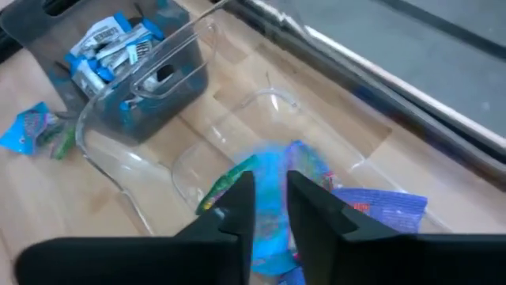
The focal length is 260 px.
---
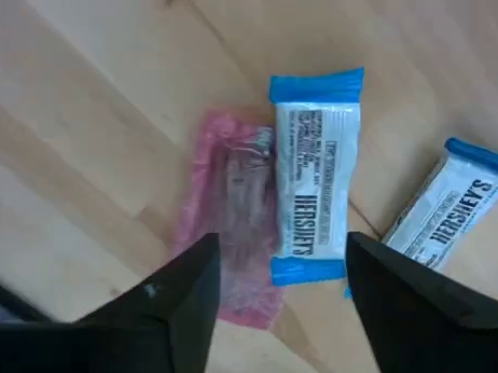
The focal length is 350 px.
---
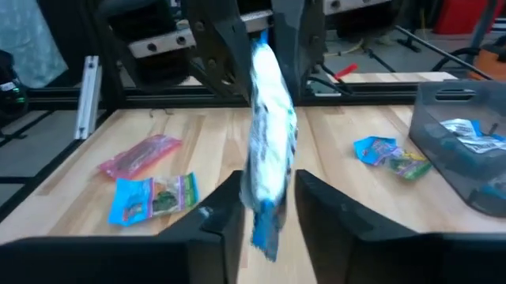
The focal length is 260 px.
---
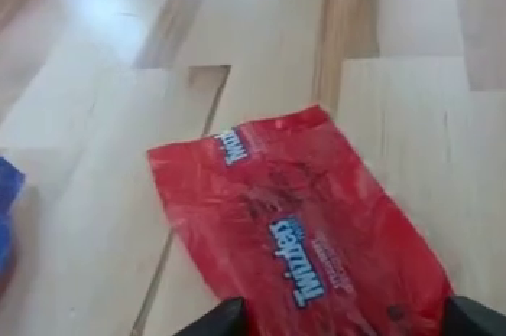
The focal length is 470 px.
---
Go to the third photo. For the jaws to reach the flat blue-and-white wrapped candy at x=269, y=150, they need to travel 0.5 cm to the left, 2.3 cm up and 1.9 cm back.
